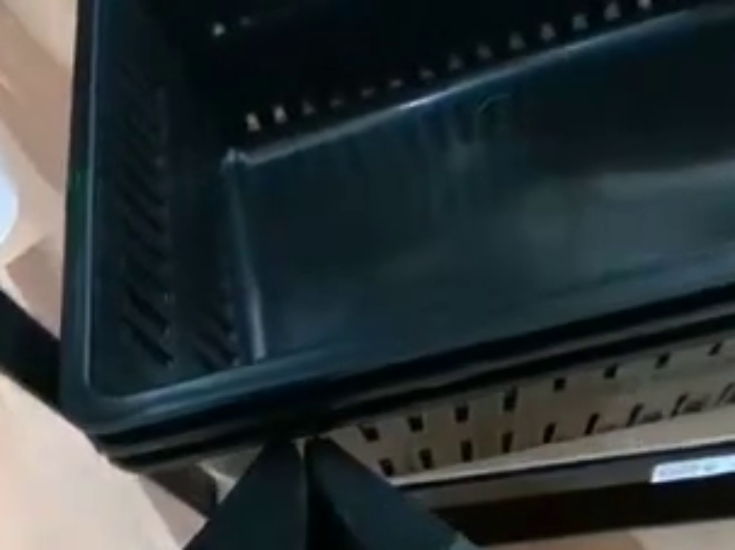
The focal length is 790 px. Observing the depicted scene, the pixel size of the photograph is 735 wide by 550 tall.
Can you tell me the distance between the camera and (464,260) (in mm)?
209

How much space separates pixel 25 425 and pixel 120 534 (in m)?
0.053

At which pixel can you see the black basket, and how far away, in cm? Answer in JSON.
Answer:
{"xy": [532, 170], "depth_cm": 22.0}

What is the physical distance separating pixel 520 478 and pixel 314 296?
75mm

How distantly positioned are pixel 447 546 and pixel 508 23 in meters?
0.183

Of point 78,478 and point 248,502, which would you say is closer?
point 248,502

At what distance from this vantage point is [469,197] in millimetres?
219

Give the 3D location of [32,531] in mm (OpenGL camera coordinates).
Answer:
(-97, -74, -211)

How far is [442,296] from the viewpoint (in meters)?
0.205

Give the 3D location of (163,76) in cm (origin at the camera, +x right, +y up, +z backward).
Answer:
(-5.2, 5.1, -19.9)

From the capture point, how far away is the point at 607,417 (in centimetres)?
14.5

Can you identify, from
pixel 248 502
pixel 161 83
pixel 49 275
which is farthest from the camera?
pixel 49 275

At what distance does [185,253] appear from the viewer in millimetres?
171

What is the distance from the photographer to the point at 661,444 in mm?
154

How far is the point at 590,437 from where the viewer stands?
0.155m

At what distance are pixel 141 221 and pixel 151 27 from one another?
0.227 ft

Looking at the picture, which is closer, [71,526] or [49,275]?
[71,526]

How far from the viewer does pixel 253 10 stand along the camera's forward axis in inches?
8.07
